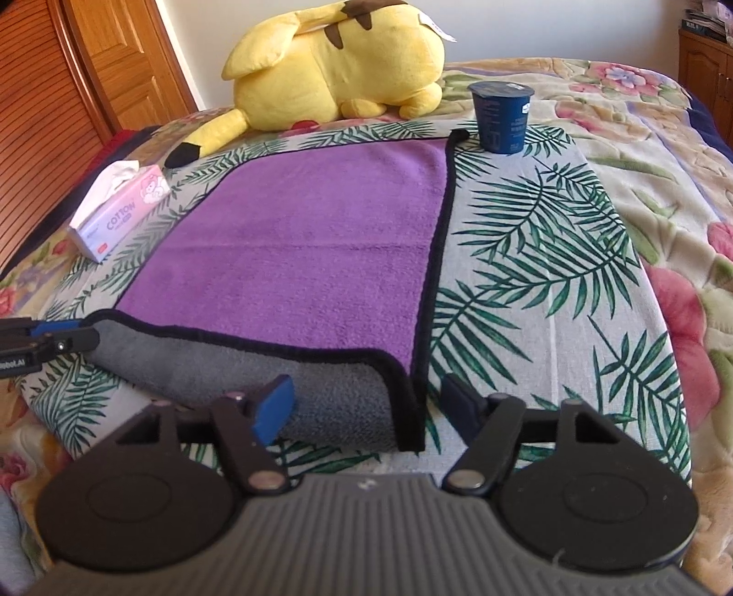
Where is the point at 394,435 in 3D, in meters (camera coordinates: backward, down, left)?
(-0.123, 0.052, -0.010)

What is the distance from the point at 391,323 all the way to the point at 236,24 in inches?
69.36

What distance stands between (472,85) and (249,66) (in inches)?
14.00

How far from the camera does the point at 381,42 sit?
391 millimetres

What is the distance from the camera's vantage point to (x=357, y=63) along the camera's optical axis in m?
0.424

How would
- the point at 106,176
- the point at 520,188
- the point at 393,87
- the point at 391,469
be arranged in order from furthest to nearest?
1. the point at 393,87
2. the point at 106,176
3. the point at 520,188
4. the point at 391,469

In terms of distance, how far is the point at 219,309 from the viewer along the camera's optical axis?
0.718 ft

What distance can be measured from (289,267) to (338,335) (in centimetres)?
7.3

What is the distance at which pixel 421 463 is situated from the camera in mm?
133

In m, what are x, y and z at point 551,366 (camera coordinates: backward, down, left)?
(-0.150, 0.033, -0.092)

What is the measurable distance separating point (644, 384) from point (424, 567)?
0.533 feet

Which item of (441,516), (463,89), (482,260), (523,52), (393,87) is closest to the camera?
(441,516)

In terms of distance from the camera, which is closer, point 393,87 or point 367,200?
point 367,200

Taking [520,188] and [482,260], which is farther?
[520,188]

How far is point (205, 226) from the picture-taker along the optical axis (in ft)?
0.990

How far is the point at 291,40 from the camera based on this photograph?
0.418m

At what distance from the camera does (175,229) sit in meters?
0.315

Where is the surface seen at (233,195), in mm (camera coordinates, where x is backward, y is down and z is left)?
(-334, -114, 144)

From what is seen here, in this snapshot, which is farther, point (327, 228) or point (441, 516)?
point (327, 228)

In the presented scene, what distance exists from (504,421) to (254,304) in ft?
0.582

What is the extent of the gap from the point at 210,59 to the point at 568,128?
1.753 m

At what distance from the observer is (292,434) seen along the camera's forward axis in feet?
0.458

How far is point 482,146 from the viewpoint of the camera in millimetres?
309
